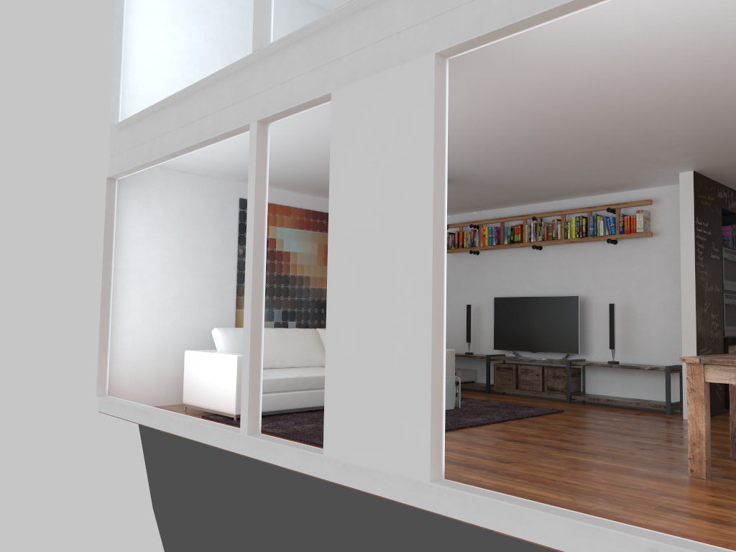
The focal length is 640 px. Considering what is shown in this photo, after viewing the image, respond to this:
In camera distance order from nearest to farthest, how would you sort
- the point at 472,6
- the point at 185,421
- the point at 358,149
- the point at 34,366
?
the point at 472,6
the point at 358,149
the point at 185,421
the point at 34,366

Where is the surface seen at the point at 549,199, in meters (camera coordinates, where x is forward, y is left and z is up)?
(8.11, -2.31, 0.97)

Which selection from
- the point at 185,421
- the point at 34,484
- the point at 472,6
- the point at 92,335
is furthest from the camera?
the point at 92,335

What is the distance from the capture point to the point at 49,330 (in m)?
7.30

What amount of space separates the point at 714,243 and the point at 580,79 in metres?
3.69

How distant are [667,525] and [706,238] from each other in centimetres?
454

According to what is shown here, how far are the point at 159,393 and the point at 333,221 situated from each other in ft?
12.8

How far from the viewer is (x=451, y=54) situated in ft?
10.4

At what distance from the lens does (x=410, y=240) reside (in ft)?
10.5

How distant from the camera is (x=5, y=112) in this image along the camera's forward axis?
22.6 ft

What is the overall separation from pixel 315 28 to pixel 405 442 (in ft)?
8.41

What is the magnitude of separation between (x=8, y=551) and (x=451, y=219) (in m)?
6.70

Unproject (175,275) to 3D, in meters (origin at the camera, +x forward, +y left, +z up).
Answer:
(6.82, 2.06, 0.00)

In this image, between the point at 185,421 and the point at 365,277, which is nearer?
the point at 365,277

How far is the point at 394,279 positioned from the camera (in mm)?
3263

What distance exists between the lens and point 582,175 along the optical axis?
6.75m

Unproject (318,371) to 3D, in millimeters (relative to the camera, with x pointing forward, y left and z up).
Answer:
(6429, 504, -961)

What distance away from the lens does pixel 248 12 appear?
7598 millimetres

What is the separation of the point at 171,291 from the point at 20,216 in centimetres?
201

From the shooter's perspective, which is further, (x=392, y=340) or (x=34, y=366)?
(x=34, y=366)

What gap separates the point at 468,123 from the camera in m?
5.07

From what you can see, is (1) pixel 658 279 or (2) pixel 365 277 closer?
(2) pixel 365 277

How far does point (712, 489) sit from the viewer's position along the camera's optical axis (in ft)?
11.9
